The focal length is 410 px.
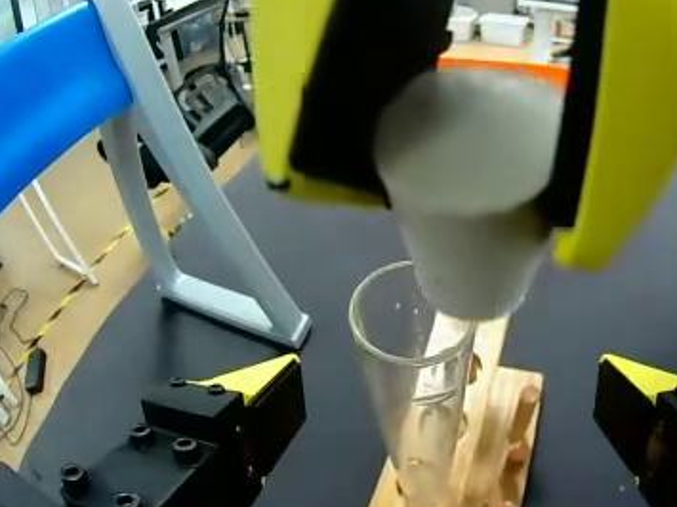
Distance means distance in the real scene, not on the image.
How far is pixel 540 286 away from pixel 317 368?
0.190 meters

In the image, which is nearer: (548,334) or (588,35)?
(588,35)

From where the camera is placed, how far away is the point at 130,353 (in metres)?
0.336

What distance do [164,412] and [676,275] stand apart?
15.14 inches

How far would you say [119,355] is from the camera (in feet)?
1.104

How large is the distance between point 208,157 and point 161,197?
104.9 cm

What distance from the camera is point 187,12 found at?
0.988 m

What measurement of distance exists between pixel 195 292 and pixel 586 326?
33.1cm

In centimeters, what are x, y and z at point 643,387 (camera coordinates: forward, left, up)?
(8.2, -7.8, -3.9)

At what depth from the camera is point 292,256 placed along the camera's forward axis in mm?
385

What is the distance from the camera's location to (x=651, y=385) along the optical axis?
0.081 m

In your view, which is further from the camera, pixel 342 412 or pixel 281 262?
pixel 281 262

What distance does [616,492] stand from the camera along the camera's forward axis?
0.571 ft

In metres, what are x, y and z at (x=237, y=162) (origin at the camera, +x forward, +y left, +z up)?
(2.152, 0.572, 0.476)

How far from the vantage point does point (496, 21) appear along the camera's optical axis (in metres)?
2.796

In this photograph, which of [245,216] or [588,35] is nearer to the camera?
[588,35]

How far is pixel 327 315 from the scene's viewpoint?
0.329 m

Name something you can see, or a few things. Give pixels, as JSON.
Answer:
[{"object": "stopper", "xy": [466, 185]}]
